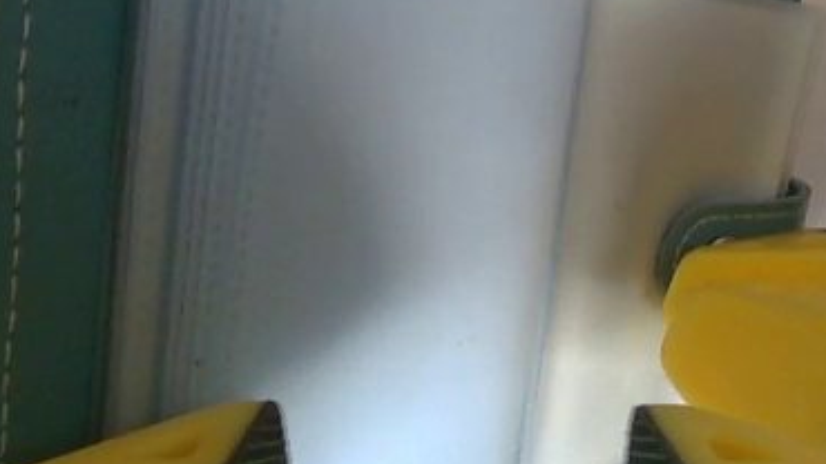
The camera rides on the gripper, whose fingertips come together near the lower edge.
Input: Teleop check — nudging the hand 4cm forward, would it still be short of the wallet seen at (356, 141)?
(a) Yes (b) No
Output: b
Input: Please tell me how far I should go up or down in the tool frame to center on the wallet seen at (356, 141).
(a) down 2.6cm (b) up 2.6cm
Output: b
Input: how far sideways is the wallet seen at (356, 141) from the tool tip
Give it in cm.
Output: Left 1.2cm.
